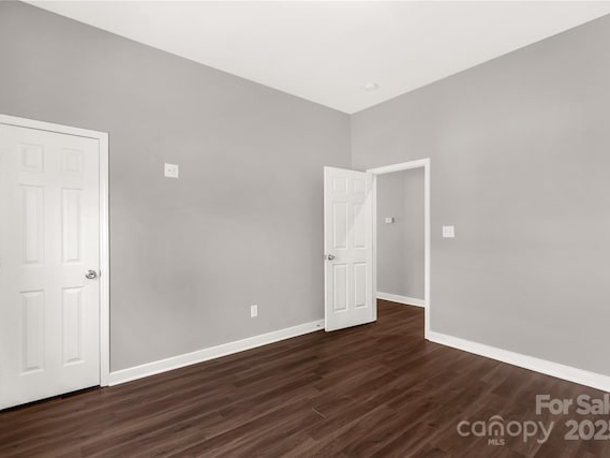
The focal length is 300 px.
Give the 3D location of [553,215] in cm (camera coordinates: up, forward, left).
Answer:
(13, 284, -231)

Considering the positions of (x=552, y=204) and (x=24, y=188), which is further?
(x=552, y=204)

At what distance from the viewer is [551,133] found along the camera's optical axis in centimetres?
285

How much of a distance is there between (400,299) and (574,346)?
124 inches

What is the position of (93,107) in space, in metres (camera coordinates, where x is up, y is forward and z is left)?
(1.06, 2.66, 1.86)

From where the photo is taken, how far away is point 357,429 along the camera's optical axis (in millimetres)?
2050

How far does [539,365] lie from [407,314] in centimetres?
208

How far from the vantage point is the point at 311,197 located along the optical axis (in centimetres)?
419

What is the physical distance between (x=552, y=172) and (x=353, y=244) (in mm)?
2320

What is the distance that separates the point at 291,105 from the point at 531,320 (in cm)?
363

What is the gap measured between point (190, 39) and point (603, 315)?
174 inches

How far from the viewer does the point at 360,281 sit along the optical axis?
440 cm

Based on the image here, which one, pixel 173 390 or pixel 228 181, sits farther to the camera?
pixel 228 181

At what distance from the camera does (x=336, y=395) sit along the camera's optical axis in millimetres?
2481

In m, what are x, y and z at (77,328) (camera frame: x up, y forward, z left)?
(-0.85, 2.56, 1.93)

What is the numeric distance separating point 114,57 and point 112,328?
246 centimetres

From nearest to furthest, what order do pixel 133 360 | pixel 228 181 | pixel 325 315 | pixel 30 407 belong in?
1. pixel 30 407
2. pixel 133 360
3. pixel 228 181
4. pixel 325 315

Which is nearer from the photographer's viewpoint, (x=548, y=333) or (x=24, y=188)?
(x=24, y=188)

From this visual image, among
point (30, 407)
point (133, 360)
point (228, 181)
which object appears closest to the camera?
point (30, 407)

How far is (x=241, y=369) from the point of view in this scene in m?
2.99

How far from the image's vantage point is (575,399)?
2428mm

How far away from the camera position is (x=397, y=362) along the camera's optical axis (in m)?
3.10

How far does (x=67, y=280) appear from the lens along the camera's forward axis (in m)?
2.53
